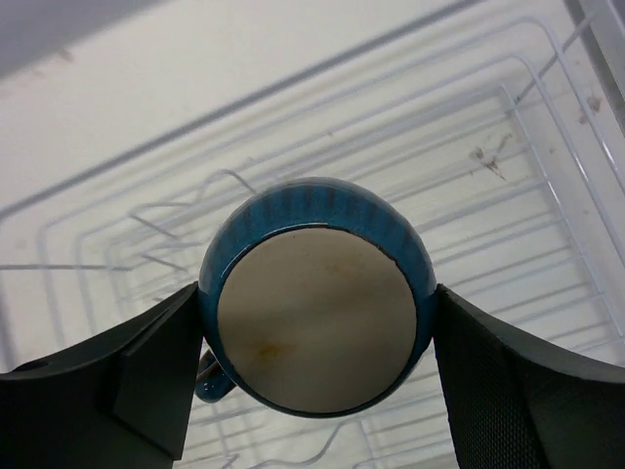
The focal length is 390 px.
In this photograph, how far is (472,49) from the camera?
0.313m

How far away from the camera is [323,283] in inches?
4.40

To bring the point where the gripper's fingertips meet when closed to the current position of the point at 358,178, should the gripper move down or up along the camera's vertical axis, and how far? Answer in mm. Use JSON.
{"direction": "up", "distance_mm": 70}

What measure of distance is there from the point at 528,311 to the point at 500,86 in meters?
0.179

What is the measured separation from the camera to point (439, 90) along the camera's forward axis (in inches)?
12.41

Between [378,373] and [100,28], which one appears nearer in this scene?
[378,373]

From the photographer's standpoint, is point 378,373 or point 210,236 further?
point 210,236

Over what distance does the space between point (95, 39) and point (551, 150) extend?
442mm

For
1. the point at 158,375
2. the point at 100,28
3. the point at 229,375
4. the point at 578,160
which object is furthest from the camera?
the point at 100,28

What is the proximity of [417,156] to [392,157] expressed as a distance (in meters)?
0.020

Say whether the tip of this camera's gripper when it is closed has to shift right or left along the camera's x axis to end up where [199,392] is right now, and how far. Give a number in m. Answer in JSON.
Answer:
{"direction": "left", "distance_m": 0.044}

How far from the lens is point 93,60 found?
1.265 ft

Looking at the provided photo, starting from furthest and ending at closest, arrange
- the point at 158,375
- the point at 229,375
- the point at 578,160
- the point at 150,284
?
the point at 150,284
the point at 578,160
the point at 229,375
the point at 158,375

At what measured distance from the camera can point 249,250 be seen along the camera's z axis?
10.9 centimetres

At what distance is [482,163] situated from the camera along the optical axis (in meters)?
0.303

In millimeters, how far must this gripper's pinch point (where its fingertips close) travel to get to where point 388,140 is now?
206

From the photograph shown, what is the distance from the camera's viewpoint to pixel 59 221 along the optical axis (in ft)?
1.233

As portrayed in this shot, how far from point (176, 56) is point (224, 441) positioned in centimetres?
35.5

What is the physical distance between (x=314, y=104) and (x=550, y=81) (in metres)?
0.189

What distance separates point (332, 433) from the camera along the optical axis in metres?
0.308

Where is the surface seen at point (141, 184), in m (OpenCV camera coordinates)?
(-0.170, -0.053, 0.361)

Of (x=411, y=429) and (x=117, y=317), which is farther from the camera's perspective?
(x=117, y=317)

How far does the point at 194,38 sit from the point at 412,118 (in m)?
0.223

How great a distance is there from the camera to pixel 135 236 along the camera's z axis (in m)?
0.358

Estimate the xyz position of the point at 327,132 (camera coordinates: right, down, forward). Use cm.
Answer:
(0.6, -9.2, 32.9)

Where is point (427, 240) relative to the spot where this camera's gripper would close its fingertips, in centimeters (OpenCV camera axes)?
(8.7, -1.8, 15.7)

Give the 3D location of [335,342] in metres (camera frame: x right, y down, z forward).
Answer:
(0.005, 0.031, 0.116)
